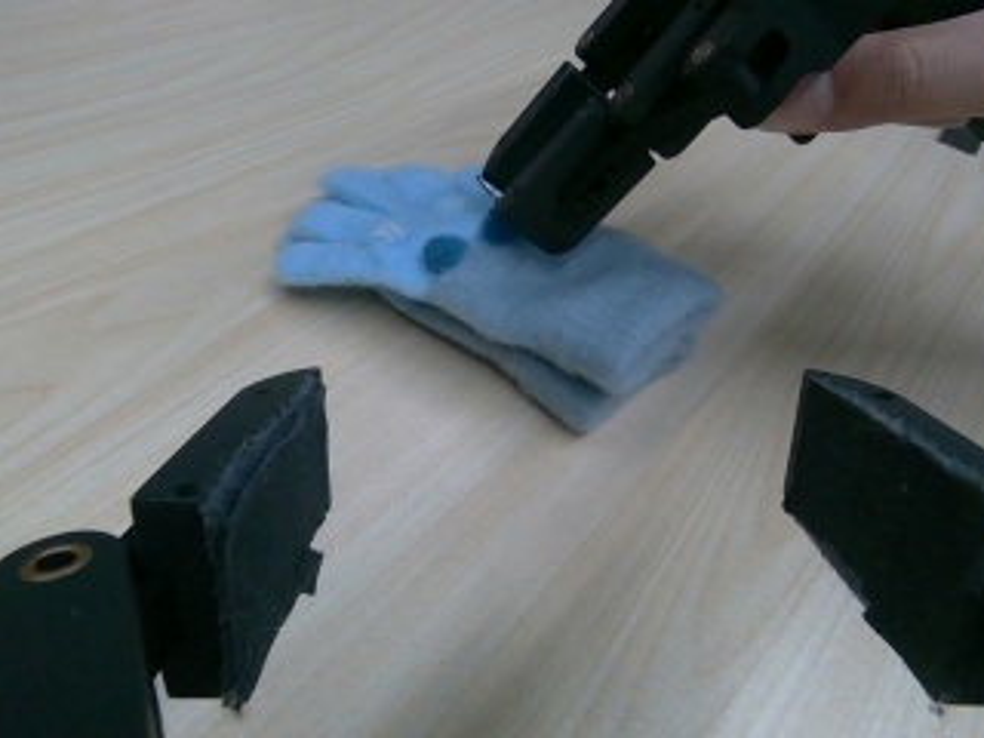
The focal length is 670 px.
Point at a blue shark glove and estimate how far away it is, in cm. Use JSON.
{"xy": [598, 312], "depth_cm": 18.6}
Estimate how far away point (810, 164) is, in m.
0.328
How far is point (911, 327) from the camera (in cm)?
25.0
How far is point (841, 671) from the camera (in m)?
0.153
